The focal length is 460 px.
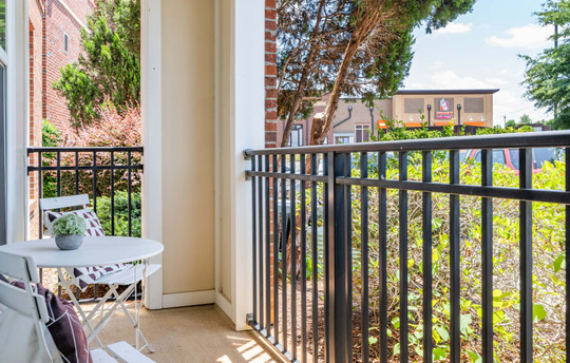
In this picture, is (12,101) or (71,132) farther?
(71,132)

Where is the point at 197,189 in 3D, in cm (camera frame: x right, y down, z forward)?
(-67, 6, 355)

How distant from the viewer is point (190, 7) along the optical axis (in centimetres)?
349

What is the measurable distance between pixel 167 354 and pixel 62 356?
167 centimetres

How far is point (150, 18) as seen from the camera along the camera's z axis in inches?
132

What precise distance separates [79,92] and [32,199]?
602 cm

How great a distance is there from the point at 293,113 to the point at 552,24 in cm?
256

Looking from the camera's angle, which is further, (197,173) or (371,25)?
(371,25)

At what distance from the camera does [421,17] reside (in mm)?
4743

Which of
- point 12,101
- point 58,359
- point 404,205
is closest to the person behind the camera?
point 58,359

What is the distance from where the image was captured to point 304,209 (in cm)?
235

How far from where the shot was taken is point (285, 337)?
2.52m

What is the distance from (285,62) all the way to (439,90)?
8.81ft

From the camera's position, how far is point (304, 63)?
210 inches

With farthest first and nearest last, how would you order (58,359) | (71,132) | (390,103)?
(71,132) > (390,103) > (58,359)

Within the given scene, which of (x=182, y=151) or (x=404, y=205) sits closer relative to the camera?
(x=404, y=205)

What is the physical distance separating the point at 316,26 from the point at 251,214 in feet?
10.0

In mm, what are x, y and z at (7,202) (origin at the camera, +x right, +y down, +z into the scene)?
(-1518, 113, 2491)

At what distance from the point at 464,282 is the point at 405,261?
870mm

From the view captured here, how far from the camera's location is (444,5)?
197 inches

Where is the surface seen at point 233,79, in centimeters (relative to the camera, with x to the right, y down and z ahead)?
(-33, -66, 302)

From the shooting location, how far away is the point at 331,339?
1.99 meters

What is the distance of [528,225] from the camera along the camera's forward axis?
3.66ft
